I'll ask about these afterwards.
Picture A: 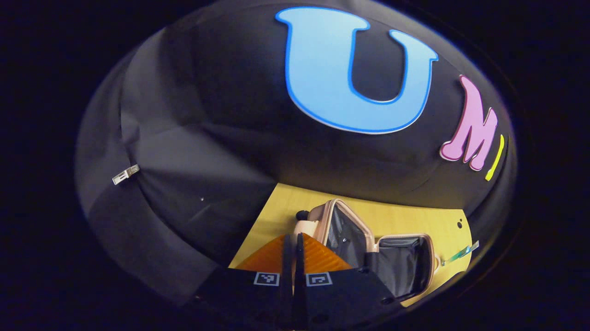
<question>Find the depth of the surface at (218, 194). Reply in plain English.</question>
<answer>Relative to the camera, the surface at (218, 194) sits at a depth of 49.5 cm.</answer>
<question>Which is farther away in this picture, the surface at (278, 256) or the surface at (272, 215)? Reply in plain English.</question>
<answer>In terms of distance to the camera, between the surface at (278, 256) and the surface at (272, 215) the larger belongs to the surface at (272, 215).</answer>
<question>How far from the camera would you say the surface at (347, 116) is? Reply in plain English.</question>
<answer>Relative to the camera, the surface at (347, 116) sits at a depth of 24.3 cm.</answer>
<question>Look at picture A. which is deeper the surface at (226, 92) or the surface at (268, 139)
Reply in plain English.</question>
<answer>Seen from the camera, of the surface at (226, 92) and the surface at (268, 139) the further one is the surface at (268, 139).</answer>
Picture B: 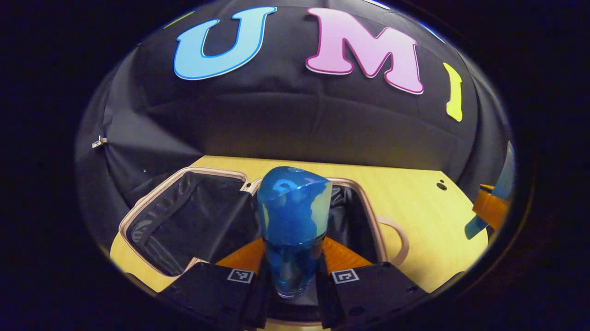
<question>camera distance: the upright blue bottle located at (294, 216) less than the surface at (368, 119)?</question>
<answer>yes</answer>
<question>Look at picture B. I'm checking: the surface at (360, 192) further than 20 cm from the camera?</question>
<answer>yes</answer>
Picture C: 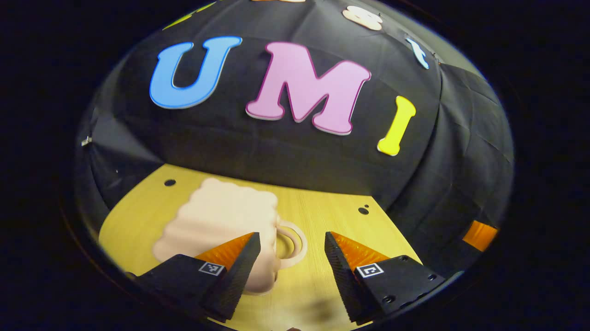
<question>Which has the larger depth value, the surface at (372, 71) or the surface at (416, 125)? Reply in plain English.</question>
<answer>Of the surface at (372, 71) and the surface at (416, 125), the camera is farther from the surface at (416, 125).</answer>
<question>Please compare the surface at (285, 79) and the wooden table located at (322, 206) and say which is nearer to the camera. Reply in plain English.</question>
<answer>The nearer to the camera, of the surface at (285, 79) and the wooden table located at (322, 206), is the surface at (285, 79).</answer>
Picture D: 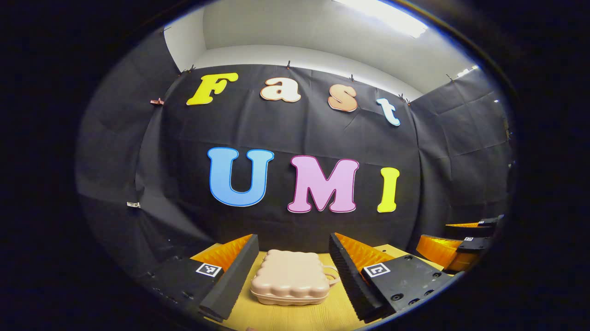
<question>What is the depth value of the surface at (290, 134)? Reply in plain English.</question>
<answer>The camera sees the surface at (290, 134) at a depth of 74.5 cm.</answer>
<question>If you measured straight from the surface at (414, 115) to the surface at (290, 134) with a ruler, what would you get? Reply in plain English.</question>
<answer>The 3D distance between the surface at (414, 115) and the surface at (290, 134) comes to 109.1 cm.</answer>
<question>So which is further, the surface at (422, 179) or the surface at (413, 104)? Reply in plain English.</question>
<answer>Of the surface at (422, 179) and the surface at (413, 104), the one sitting further away is the surface at (413, 104).</answer>
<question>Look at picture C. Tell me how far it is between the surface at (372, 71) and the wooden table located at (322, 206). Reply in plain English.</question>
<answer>A string stretched from the surface at (372, 71) to the wooden table located at (322, 206) would measure 63.1 cm.</answer>
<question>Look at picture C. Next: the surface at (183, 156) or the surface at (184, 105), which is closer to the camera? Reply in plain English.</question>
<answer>Looking at the surface at (183, 156) and the surface at (184, 105), the camera sits closer to the surface at (184, 105).</answer>
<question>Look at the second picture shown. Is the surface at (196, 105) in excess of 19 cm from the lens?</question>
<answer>yes</answer>
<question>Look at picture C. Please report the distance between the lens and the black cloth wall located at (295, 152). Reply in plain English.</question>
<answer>The distance between the lens and the black cloth wall located at (295, 152) is 53.3 cm.</answer>
